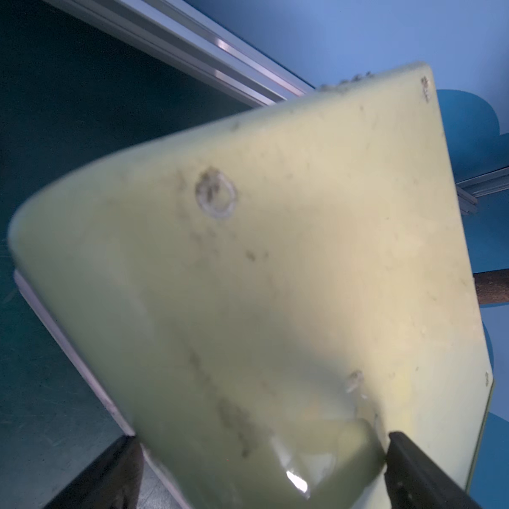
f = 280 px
Which way, up or down in the wrist camera picture, should the jaws move so they point straight at the drawer located at (259, 264)?
(A) down
(B) up
B
